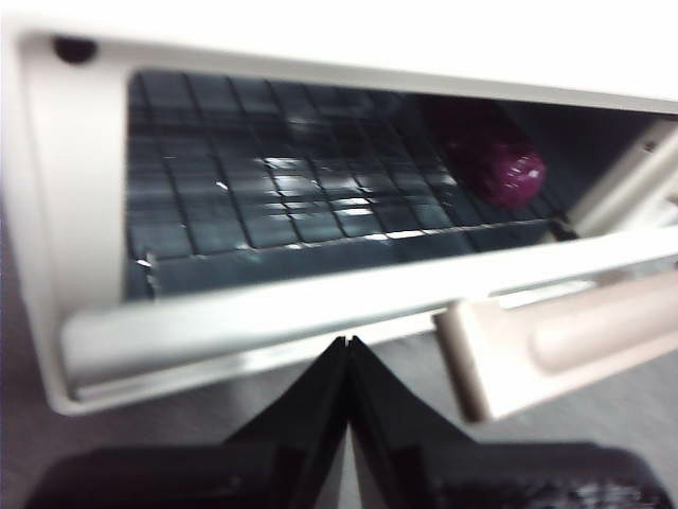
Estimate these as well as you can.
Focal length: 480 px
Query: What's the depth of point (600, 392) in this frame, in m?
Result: 0.37
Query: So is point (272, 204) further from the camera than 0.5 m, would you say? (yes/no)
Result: no
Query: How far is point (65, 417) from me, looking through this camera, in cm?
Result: 23
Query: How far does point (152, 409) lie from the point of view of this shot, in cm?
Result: 25
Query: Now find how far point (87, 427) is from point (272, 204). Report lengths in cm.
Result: 16
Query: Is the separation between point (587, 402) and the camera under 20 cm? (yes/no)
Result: no
